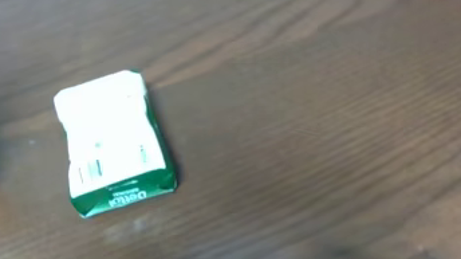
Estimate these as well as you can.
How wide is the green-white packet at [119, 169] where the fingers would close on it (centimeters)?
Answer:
Probably around 5.3 centimeters.
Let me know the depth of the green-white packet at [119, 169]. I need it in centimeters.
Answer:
Maybe 23.4 centimeters.
